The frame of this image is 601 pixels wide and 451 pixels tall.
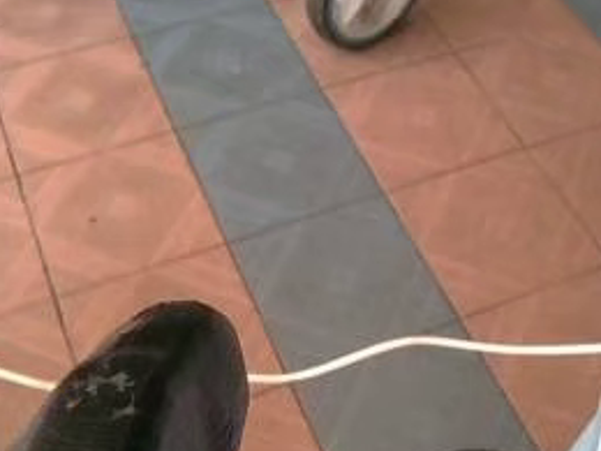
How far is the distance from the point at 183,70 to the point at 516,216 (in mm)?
469

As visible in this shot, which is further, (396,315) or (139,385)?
(396,315)

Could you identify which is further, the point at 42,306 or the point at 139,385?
the point at 42,306

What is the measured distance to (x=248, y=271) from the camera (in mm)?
1045

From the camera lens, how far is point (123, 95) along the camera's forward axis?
1219mm

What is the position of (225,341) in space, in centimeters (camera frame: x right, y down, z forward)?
(-0.8, 1.2, 9.7)

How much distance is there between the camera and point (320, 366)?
0.97 m

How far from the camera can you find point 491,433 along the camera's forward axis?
0.92m

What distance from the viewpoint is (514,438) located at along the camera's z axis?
91.0 centimetres

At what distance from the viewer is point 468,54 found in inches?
48.88

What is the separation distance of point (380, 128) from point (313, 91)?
0.10 metres

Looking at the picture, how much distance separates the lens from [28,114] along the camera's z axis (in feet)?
3.96

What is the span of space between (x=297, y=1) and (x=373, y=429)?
0.65 metres

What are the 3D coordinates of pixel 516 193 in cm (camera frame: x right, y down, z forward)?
(25.4, -3.7, 109.6)

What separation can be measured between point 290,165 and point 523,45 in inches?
14.58

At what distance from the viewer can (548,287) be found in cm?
101.5

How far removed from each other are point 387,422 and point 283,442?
0.10m

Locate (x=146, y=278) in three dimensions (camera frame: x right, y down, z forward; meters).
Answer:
(-0.167, 0.060, 1.045)

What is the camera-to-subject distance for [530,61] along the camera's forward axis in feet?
4.04

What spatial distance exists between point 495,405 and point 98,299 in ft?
1.44
